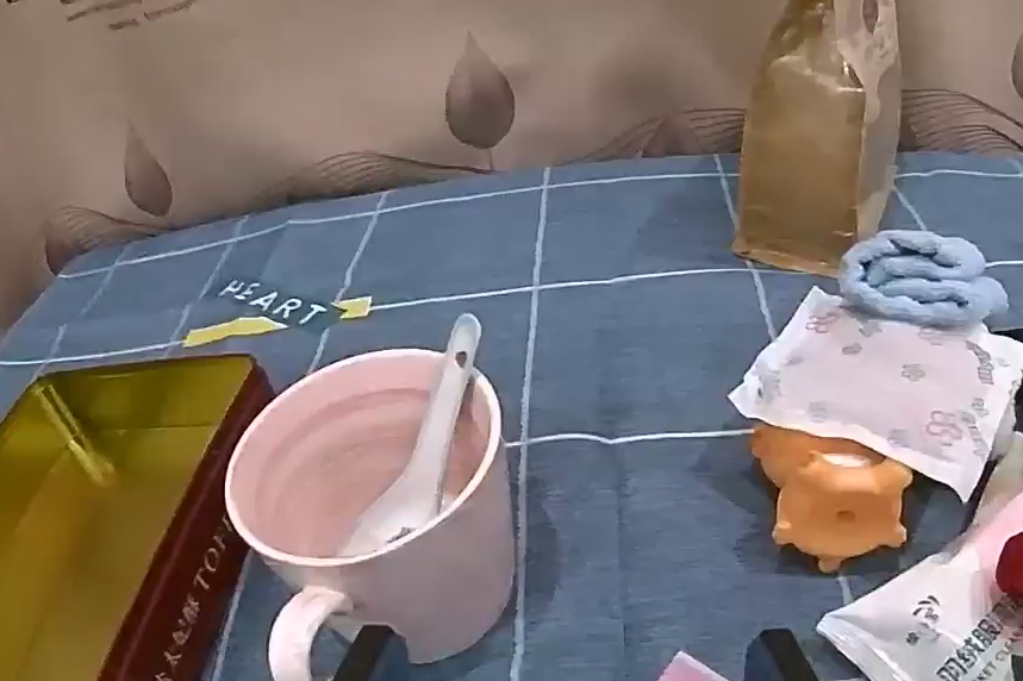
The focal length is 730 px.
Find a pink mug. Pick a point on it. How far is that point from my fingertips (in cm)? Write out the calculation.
Where the fingertips would meet: at (572, 632), depth: about 13.1 cm
Pink mug: at (332, 441), depth: about 26.6 cm
Forward = object depth - fingertip depth = 26.6 - 13.1 = 13.5 cm
Right of the fingertips: about -9.1 cm
Down from the fingertips: about -3.5 cm
Distance = sqrt(forward^2 + right^2 + down^2) = sqrt(13.5^2 + (-9.1)^2 + (-3.5)^2) = 16.7 cm
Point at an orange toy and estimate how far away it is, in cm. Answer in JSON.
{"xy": [841, 494], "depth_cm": 23.5}
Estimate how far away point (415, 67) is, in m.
0.47
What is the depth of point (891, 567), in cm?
25.9
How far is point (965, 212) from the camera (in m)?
0.43
